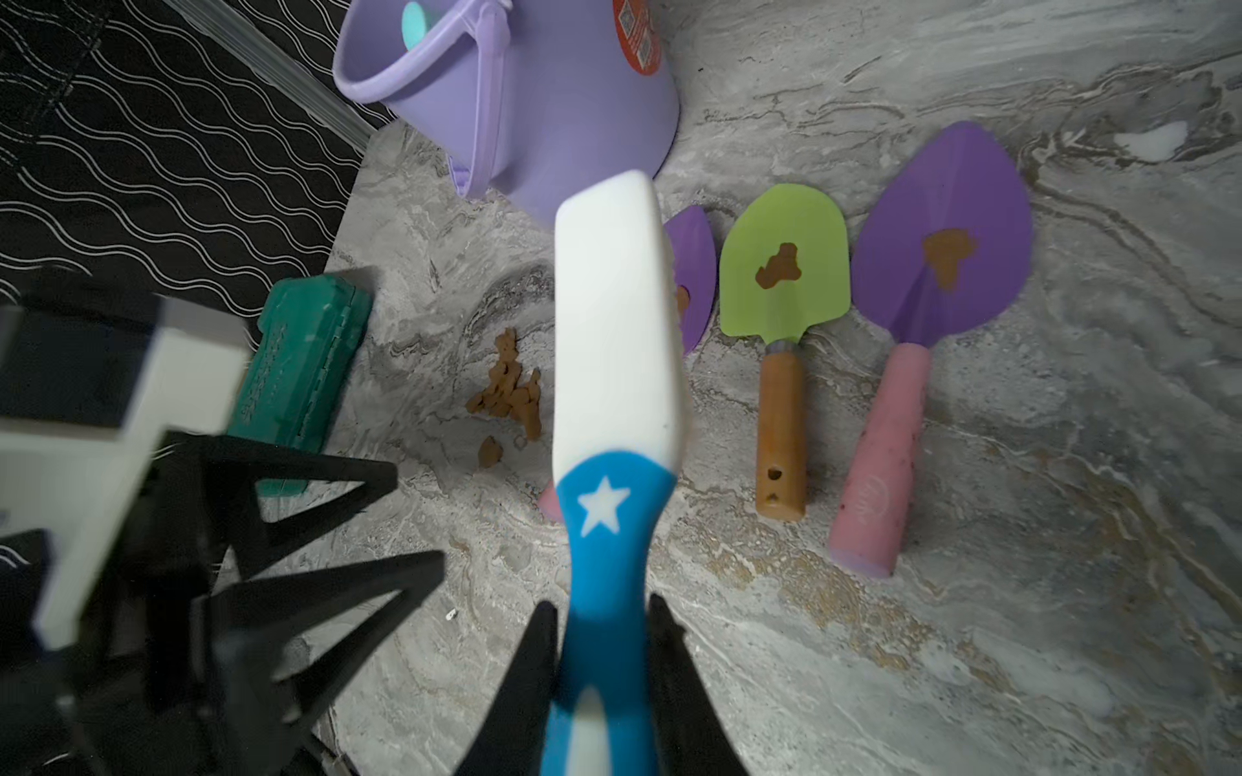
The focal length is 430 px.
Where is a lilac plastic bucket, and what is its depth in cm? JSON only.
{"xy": [571, 122], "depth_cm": 27.7}
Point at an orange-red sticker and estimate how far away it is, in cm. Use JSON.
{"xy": [639, 35], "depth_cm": 28.0}
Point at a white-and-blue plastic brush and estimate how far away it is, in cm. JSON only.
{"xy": [614, 321], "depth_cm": 11.4}
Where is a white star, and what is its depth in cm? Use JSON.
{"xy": [602, 504], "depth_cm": 9.2}
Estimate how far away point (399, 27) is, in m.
0.327
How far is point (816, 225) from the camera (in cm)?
26.1
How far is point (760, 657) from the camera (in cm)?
21.7
